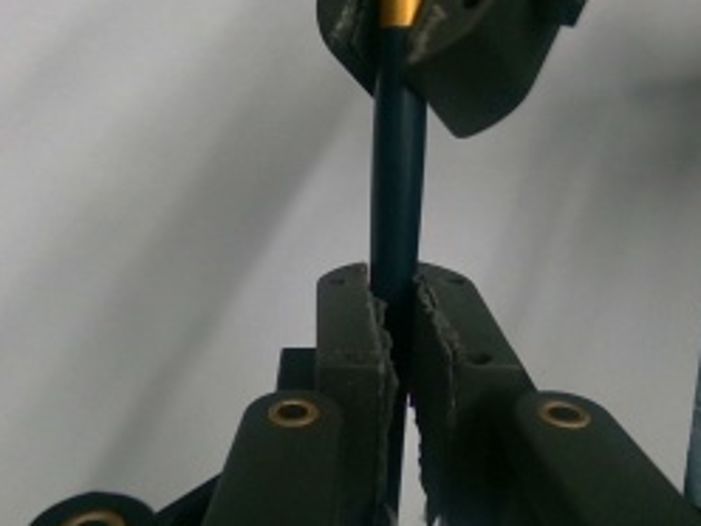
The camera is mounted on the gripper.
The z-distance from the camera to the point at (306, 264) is 8.8in.
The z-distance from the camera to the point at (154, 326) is 8.0in.
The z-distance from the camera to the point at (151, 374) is 7.7in.
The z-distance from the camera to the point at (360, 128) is 10.1in.
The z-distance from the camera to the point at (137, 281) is 8.2in.
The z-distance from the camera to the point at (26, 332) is 7.7in.
